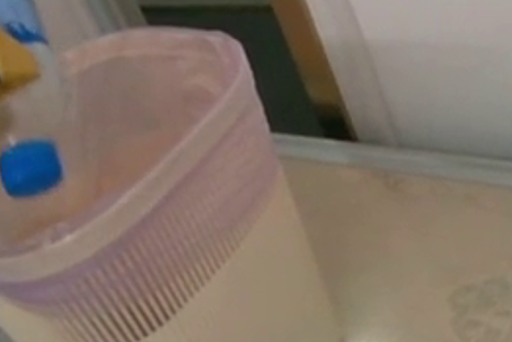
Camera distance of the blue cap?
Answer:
38.5 cm
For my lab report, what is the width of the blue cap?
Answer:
3.0 cm
